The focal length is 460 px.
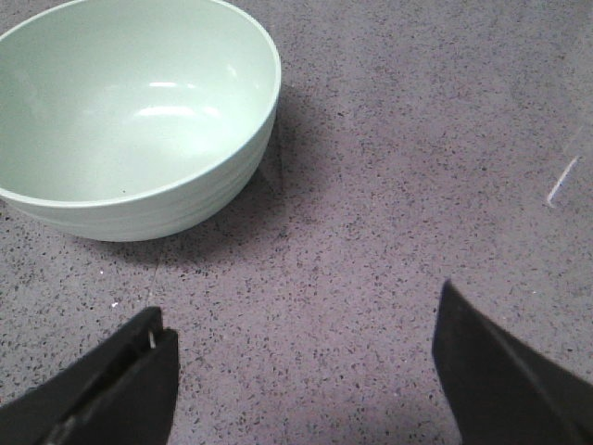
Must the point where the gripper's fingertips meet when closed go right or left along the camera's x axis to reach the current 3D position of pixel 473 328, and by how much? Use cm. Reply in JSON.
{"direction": "right", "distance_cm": 3.4}

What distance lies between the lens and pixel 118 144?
1.170ft

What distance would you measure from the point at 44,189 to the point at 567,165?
381mm

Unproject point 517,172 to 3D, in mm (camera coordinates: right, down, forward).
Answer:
(172, -30, 354)

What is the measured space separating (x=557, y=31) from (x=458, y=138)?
0.193m

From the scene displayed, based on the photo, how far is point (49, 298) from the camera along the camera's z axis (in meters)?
0.298

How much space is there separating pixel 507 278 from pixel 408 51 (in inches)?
9.59

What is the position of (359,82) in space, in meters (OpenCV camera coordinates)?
(0.060, -0.117, 0.416)

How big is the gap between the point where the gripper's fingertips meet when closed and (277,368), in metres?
0.167

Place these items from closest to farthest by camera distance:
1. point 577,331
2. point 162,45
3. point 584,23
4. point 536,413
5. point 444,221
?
point 536,413, point 577,331, point 444,221, point 162,45, point 584,23

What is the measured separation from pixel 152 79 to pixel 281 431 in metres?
0.278

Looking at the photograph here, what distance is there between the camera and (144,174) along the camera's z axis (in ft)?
1.130

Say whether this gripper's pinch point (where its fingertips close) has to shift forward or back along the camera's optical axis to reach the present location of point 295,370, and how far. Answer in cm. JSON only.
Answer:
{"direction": "forward", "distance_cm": 15.4}

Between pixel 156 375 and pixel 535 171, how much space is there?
1.117ft

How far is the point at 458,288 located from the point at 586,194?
0.134m

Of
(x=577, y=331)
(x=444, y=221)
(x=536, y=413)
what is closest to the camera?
(x=536, y=413)

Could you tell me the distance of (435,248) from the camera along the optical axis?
31.7 cm

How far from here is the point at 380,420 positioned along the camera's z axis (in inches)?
10.06

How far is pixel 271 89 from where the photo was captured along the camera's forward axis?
28.7 centimetres

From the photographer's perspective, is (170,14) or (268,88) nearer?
(268,88)

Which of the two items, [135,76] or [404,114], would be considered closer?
[135,76]

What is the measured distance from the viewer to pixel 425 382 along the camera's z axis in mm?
267

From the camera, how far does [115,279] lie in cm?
30.5

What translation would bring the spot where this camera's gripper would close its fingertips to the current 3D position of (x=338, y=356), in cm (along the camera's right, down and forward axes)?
(2.4, 5.5, 15.9)

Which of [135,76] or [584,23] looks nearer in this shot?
[135,76]

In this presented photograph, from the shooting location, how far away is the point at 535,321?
287 mm

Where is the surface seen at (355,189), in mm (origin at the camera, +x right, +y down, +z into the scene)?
(47, -17, 346)
